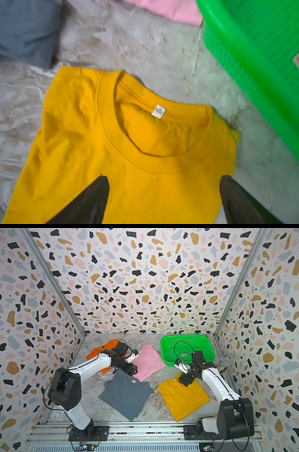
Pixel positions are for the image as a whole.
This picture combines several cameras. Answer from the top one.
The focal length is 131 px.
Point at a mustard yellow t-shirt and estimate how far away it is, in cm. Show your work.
Location: (122, 153)
Endpoints: (32, 145), (234, 161)
Span in the image = √((234 − 32)² + (161 − 145)²) = 203 px
Actual span ≈ 26.9 cm
Distance = focal length × actual span ÷ span in the image = 131 × 26.9 ÷ 203 = 17.4 cm
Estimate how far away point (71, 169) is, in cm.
17.4
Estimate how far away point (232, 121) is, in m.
0.196
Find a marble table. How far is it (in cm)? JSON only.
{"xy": [142, 42], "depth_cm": 19.3}
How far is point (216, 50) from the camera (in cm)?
16.5
